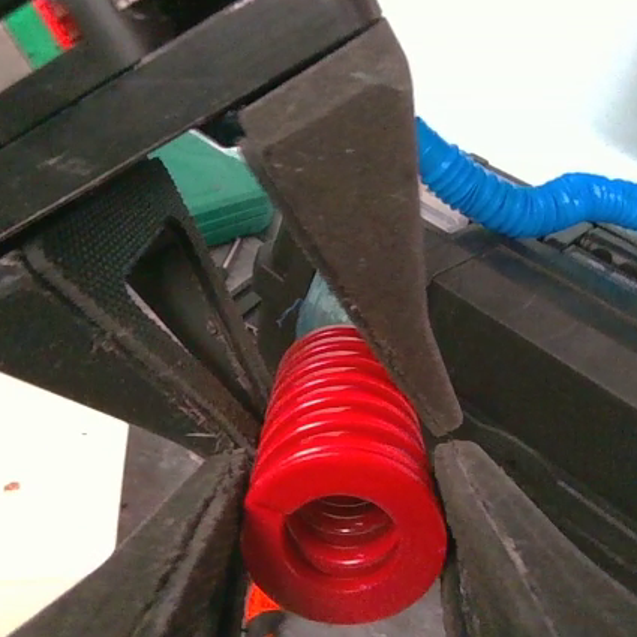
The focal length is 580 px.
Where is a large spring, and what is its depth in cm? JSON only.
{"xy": [345, 531], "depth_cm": 9.5}
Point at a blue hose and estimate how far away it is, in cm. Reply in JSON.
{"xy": [517, 212], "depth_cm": 31.4}
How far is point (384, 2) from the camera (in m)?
0.511
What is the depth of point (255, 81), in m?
0.064
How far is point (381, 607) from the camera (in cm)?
8.9
